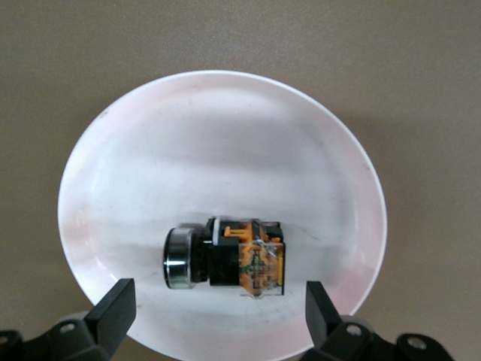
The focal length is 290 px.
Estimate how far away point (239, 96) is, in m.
0.150
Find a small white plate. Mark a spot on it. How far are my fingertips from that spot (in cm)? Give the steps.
Where the fingertips would meet: at (223, 287), depth ≈ 16.4 cm
Small white plate: at (198, 146), depth ≈ 16.5 cm
Forward = object depth − fingertip depth = 16.5 − 16.4 = 0.1 cm
Right of the fingertips ≈ -1.4 cm
Down from the fingertips ≈ -8.0 cm
Total distance = √(forward² + right² + down²) = √(0.1² + (-1.4)² + (-8.0)²) = 8.1 cm
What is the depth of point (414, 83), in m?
0.152
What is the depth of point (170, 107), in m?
0.154
